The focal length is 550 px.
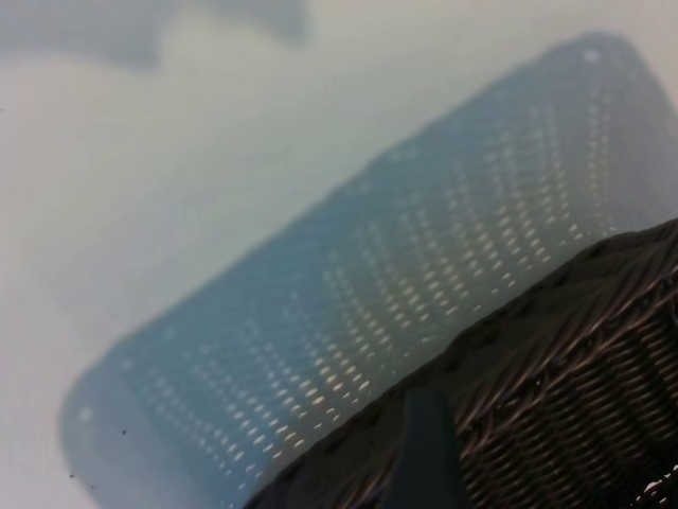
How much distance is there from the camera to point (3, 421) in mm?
220
